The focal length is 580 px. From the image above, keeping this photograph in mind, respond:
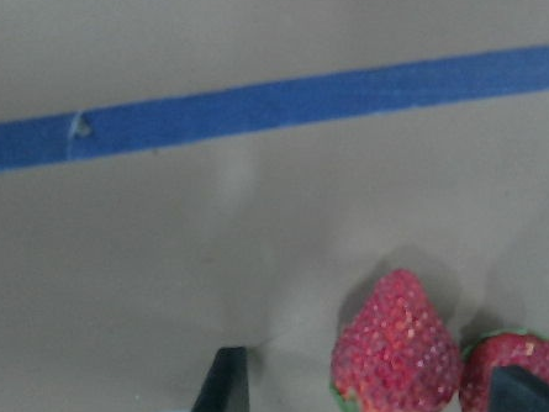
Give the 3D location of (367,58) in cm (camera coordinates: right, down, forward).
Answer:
(1.9, -3.0, 11.7)

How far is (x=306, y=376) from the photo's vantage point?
0.15 meters

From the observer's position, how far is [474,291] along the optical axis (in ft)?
0.48

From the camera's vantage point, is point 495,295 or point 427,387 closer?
point 427,387

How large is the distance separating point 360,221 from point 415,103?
30mm

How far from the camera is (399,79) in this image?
11.9 centimetres

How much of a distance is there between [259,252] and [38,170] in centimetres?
4.9

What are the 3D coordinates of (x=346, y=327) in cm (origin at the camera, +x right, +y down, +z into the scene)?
(1.7, 3.0, 13.9)

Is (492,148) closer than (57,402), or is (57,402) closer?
(492,148)

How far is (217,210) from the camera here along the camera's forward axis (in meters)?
0.13

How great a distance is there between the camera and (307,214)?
5.19 inches

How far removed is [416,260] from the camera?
0.14 m

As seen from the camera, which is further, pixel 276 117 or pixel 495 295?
pixel 495 295

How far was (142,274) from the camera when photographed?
0.443 ft

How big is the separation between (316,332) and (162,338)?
0.04 metres

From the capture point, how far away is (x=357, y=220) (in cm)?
13.4

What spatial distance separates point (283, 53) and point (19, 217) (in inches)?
2.55

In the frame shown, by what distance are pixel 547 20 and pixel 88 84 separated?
9.3 centimetres

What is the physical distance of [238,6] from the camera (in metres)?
0.11

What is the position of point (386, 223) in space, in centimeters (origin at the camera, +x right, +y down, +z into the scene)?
(2.7, 0.4, 13.5)

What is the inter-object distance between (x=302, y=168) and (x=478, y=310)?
64 millimetres
